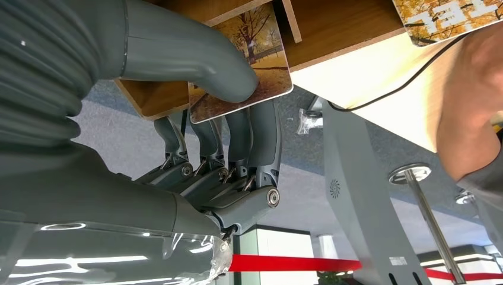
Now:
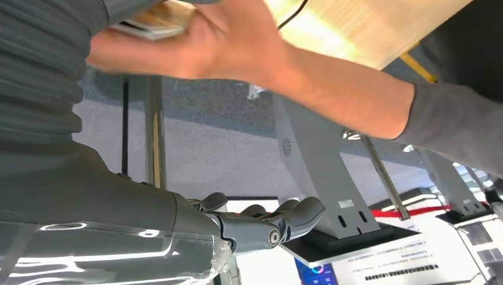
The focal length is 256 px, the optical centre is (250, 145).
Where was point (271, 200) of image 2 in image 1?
[303, 235]
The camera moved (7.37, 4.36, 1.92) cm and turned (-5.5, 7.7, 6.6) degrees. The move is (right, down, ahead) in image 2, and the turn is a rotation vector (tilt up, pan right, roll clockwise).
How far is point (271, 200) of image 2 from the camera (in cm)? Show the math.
Same point in image 1: (303, 235)
Lens distortion: small
With the camera's turn undone = (303, 235) rotated by (5.5, -7.7, -6.6) degrees = (275, 202)
Parallax in x = 275 − 271 = 4 px, too small to triangulate
Depth ≈ 419.9 cm
